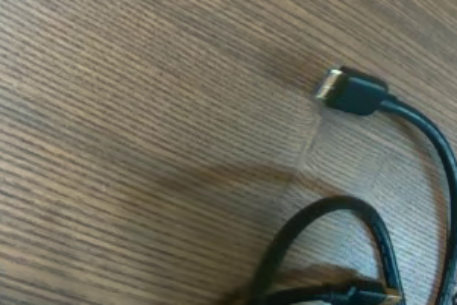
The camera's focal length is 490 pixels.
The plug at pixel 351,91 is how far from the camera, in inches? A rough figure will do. About 8 in.
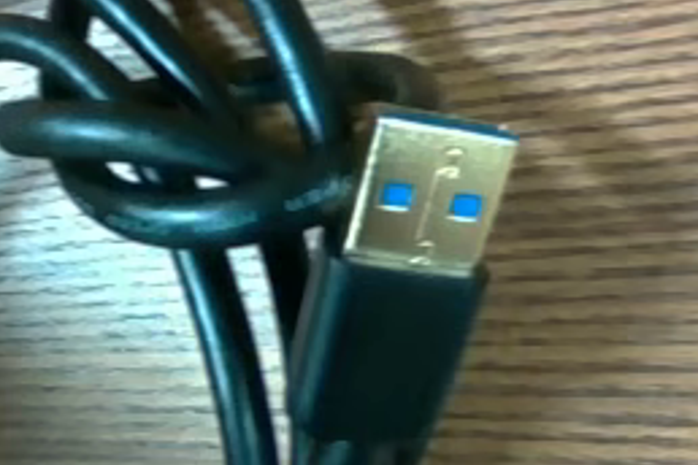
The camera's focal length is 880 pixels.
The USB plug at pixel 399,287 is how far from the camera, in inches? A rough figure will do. About 3 in.
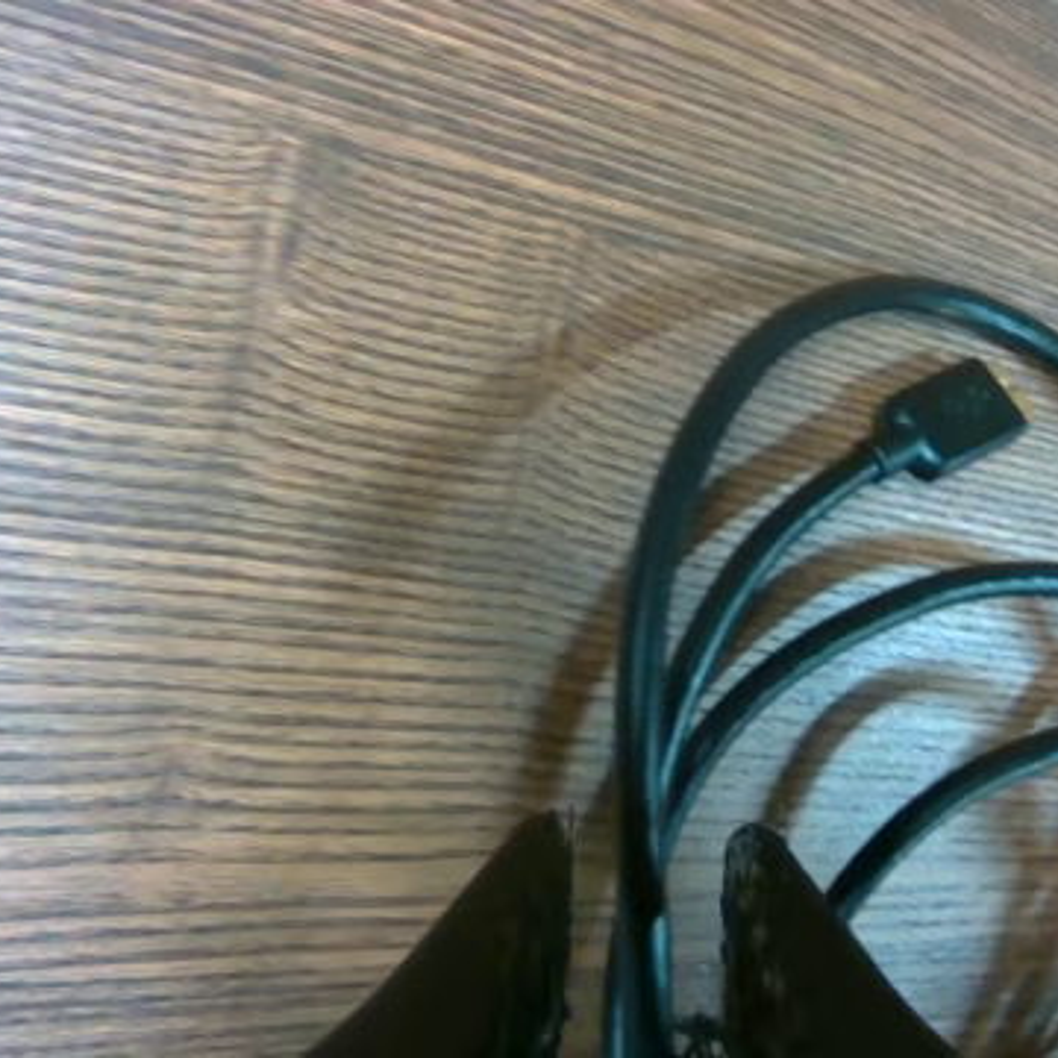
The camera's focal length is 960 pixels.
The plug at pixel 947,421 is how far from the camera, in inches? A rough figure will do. About 6 in.
